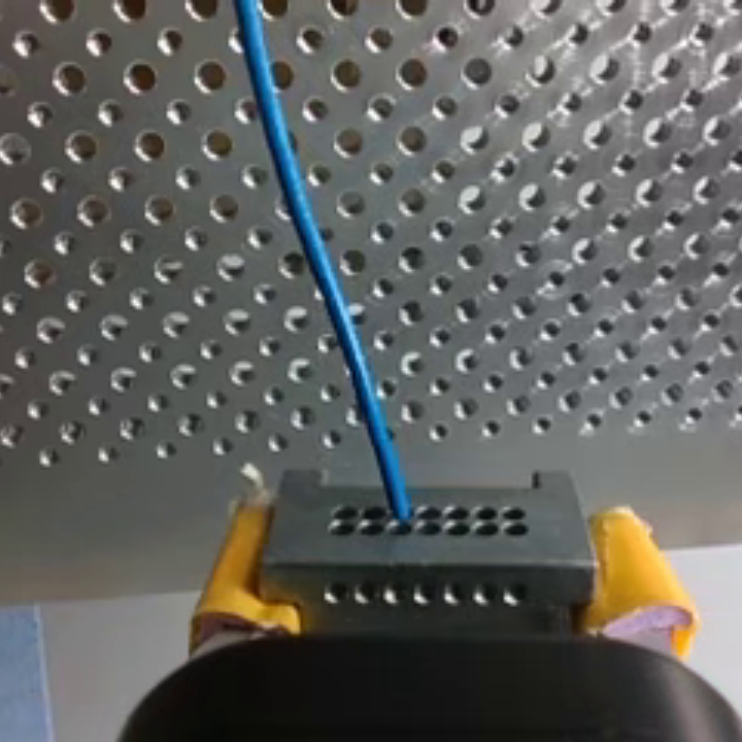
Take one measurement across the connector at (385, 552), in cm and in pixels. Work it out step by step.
True size ≈ 4.1 cm
Endpoints: (264, 551), (589, 555)
Size in the image = √((589 − 264)² + (555 − 551)²) = 325 px
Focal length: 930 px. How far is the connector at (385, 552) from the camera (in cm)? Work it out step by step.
Distance from the camera = focal length × true size ÷ size in the image = 930 × 4.1 ÷ 325 = 11.7 cm
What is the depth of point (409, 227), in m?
0.309
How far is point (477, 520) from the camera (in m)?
0.123
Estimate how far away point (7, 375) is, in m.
0.316
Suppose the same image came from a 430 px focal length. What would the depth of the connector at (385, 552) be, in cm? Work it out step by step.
Distance from the camera = focal length × true size ÷ size in the image = 430 × 4.1 ÷ 325 = 5.4 cm
